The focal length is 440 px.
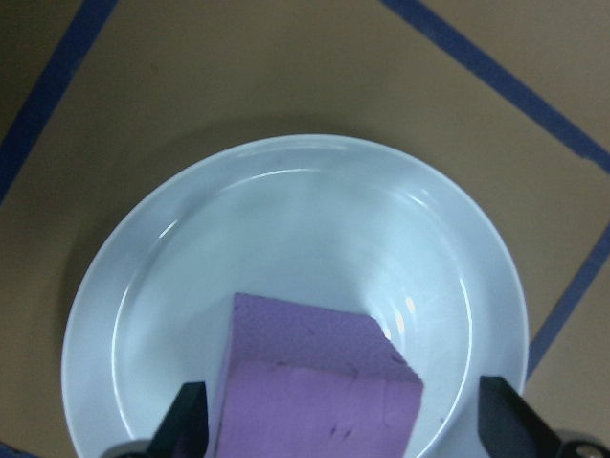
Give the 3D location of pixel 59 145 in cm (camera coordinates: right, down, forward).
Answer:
(-9.4, -3.2, 16.9)

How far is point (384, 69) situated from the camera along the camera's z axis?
18.3cm

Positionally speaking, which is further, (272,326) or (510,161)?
(510,161)

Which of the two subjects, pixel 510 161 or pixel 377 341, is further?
pixel 510 161

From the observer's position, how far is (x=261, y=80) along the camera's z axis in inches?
6.96

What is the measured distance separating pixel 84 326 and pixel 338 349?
0.099 m

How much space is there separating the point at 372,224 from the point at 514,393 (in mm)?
84

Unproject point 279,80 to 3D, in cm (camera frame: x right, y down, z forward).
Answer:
(-1.0, -5.9, 17.8)

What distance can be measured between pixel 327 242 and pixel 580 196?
0.402ft

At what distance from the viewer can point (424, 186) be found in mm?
186

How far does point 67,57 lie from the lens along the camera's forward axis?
0.166 metres

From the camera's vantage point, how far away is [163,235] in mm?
178

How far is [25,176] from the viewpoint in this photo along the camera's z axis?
0.169m

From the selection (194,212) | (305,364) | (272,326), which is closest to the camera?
(305,364)

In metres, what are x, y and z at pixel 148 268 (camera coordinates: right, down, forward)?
(-0.063, 0.016, 0.179)

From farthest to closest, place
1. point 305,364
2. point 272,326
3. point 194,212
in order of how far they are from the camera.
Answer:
point 194,212, point 272,326, point 305,364

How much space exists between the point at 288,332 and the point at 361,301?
0.050 m

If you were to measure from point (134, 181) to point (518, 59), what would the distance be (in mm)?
169

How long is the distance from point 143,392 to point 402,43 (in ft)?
0.593

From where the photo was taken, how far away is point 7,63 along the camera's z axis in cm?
16.3

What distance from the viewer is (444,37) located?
0.185 metres

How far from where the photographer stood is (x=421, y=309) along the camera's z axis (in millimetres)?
199
